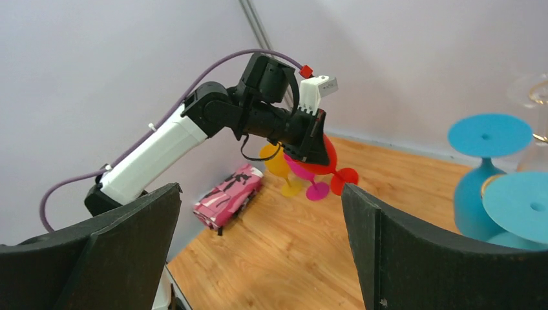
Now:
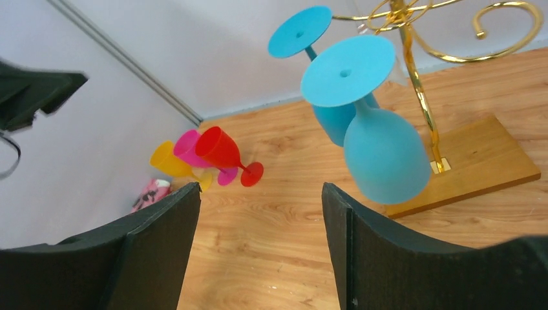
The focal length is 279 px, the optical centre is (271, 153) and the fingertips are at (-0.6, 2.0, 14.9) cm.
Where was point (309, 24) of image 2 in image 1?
[501, 132]
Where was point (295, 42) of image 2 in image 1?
[479, 143]
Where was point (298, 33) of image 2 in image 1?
[485, 134]
